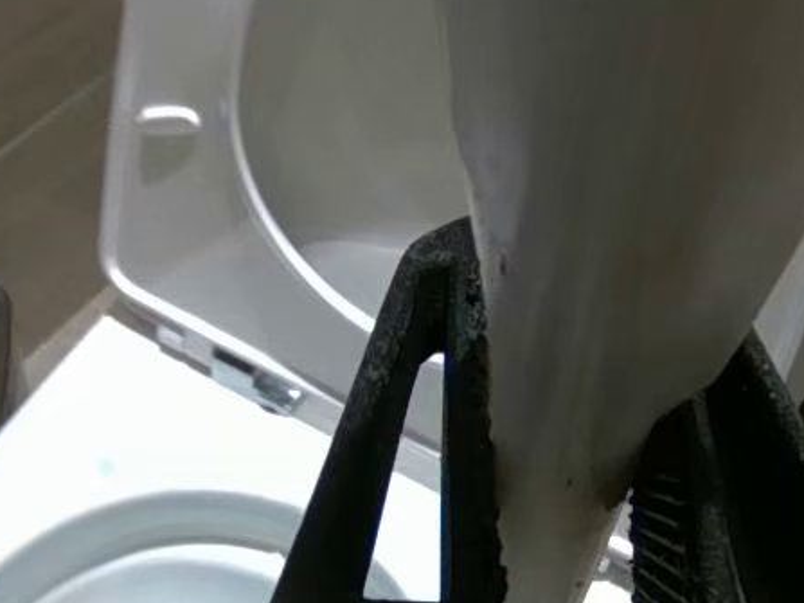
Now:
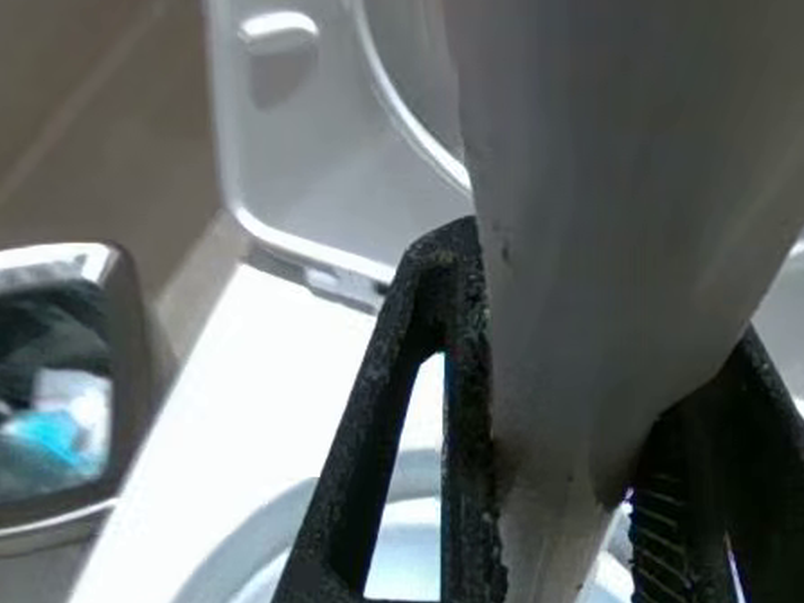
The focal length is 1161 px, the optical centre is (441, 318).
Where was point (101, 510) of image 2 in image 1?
out of view
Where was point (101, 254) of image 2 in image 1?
out of view
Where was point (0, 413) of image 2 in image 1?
out of view
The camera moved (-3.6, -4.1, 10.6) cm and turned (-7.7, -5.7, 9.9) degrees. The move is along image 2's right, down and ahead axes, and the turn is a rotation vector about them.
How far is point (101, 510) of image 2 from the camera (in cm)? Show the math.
In image 1: out of view, so can't triangulate
Depth by eye ≈ 72.0 cm
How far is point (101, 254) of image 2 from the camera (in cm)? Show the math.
In image 1: out of view, so can't triangulate
Depth by eye ≈ 82.7 cm
